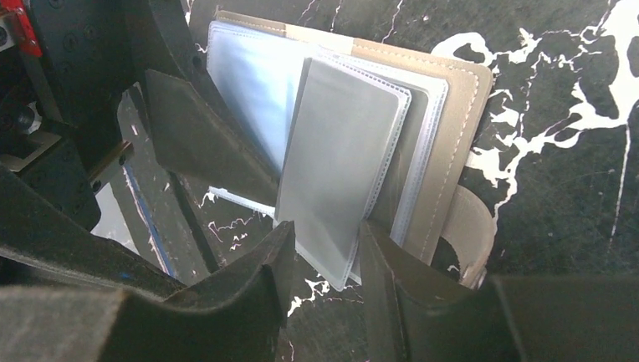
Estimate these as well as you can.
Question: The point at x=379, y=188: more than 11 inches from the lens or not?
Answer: no

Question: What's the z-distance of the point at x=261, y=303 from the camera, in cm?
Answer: I'd estimate 7.9 centimeters.

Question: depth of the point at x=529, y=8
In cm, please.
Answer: Around 10.7 centimeters.

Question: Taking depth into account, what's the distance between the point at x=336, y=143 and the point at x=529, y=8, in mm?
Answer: Close to 81 millimeters.

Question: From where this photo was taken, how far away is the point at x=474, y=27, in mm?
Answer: Maybe 119 millimeters.

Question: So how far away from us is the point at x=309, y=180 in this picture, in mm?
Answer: I'd say 167 millimeters.

